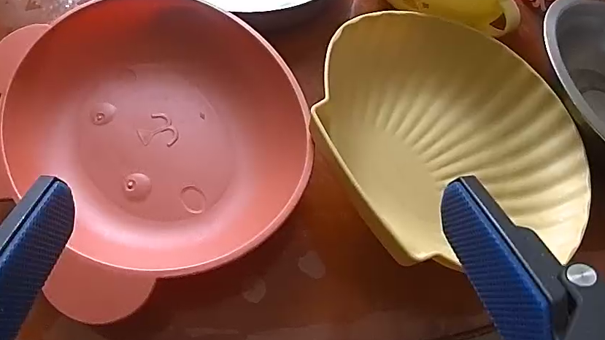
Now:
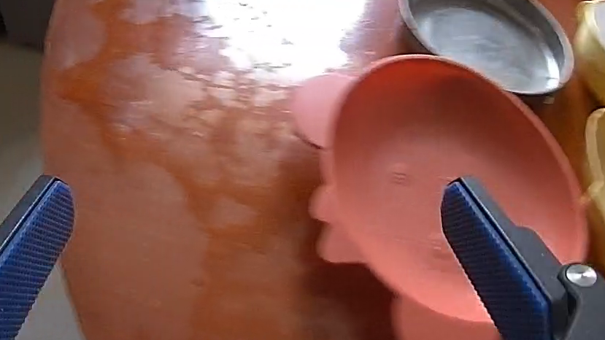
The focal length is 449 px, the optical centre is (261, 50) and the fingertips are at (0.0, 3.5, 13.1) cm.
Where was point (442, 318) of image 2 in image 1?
[94, 265]
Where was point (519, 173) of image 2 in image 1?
[246, 98]
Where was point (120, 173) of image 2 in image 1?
out of view
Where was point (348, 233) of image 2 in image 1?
[4, 170]
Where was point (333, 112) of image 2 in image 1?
[17, 60]
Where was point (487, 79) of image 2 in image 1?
[206, 3]
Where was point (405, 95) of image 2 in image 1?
[112, 34]
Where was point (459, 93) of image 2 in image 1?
[175, 23]
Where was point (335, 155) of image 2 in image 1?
[9, 99]
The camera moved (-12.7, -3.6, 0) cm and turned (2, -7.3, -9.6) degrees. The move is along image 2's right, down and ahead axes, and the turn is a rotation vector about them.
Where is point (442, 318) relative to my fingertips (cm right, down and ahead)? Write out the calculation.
Match in image 1: (94, 265)
Lens distortion: too large to triangulate
Estimated depth ≈ 14.0 cm
Right of the camera ≈ 7.0 cm
Down from the camera ≈ 10.3 cm
Offset = (right, down, depth) - fingertips = (7.0, 10.3, 14.0) - (0.0, 3.5, 13.1) = (7.0, 6.8, 0.9) cm
Between the fingers? no
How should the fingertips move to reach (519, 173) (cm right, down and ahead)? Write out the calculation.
Match in image 1: (246, 98)
Lens distortion: too large to triangulate
Estimated depth ≈ 21.1 cm
Right of the camera ≈ 14.2 cm
Down from the camera ≈ 6.8 cm
Offset = (right, down, depth) - fingertips = (14.2, 6.8, 21.1) - (0.0, 3.5, 13.1) = (14.2, 3.3, 8.0) cm
Between the fingers? no
